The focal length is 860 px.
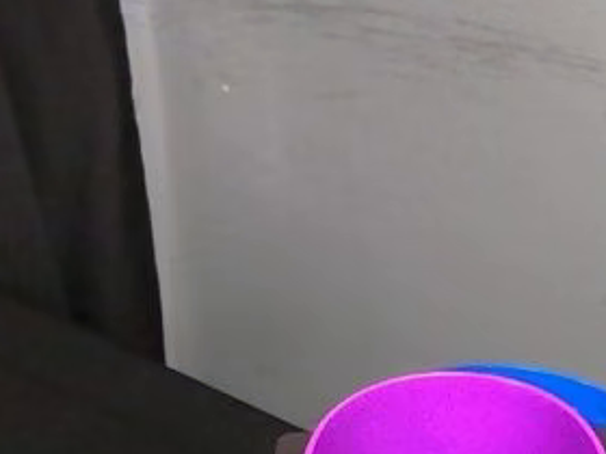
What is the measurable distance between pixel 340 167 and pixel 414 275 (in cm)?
12.2

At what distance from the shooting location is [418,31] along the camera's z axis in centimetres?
67.9

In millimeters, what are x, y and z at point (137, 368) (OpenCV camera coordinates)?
(-104, 90, 559)

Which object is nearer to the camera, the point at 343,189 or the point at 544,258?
the point at 544,258

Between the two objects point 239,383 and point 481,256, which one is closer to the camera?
point 481,256

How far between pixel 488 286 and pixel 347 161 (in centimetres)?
17.1

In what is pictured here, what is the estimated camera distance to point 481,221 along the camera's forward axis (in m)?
0.72

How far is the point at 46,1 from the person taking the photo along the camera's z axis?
79.9 centimetres

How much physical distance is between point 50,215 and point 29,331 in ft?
0.97

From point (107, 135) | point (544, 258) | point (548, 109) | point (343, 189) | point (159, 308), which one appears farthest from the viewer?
point (159, 308)

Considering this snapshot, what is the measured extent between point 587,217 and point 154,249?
20.22 inches

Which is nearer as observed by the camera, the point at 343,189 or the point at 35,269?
the point at 343,189

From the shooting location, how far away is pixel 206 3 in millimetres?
815

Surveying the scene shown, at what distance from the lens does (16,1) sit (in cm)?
79.3

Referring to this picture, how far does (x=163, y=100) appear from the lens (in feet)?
2.99

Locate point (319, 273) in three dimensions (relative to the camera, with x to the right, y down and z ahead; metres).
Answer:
(0.018, 0.046, 0.869)

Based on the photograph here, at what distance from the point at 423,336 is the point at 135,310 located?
1.095 ft

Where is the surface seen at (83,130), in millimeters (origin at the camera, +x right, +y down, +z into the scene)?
(-214, -96, 857)

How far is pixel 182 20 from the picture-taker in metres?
0.84

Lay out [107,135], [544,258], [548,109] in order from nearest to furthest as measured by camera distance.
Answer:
[548,109], [544,258], [107,135]

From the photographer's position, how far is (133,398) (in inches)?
20.97

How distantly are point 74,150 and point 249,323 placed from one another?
270 mm

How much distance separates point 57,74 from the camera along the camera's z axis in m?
0.83
